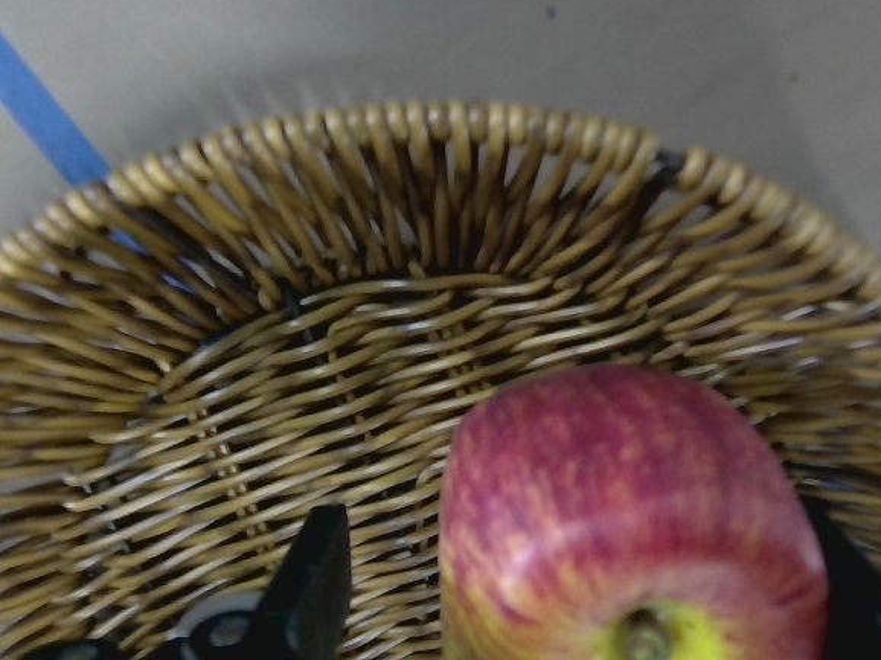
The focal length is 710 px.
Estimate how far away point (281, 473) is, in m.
0.17
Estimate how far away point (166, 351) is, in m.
0.16
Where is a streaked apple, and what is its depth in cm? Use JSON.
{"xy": [624, 523], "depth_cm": 11.1}
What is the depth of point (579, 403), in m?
0.13
